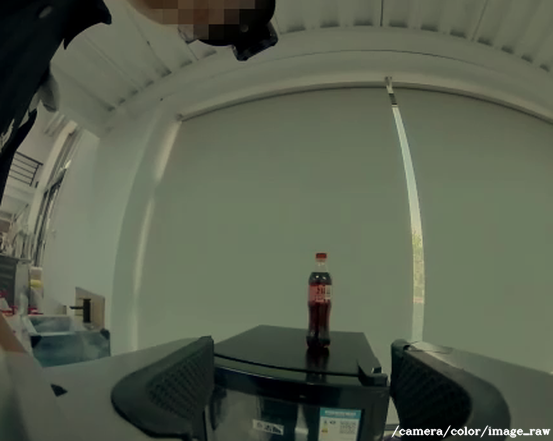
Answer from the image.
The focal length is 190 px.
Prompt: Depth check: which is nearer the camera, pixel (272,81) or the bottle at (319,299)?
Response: The bottle at (319,299).

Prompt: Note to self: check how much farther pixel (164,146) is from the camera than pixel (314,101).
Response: 11.0 inches.

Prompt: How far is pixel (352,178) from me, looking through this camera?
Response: 37.8 inches.

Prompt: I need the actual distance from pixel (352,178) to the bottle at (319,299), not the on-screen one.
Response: 29.1 inches.

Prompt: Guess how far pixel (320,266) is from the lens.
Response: 18.5 inches.

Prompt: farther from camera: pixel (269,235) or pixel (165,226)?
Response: Pixel (165,226).

